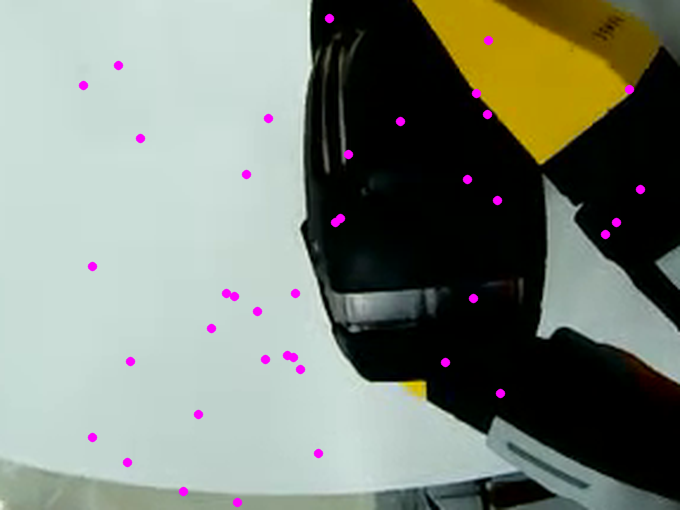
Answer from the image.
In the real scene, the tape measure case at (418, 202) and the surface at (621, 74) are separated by 0.037 metres, point to point.
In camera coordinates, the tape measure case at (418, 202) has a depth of 0.077 metres.
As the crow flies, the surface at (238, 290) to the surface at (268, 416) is 0.117 metres.
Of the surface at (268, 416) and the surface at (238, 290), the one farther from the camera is the surface at (268, 416).
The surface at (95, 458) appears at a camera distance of 0.385 metres.
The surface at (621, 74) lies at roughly 0.061 metres from the camera.
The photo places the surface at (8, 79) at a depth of 0.146 metres.
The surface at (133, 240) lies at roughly 0.197 metres from the camera.
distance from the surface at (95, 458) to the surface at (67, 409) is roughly 0.098 metres
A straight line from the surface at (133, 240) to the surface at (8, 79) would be 0.084 metres long.
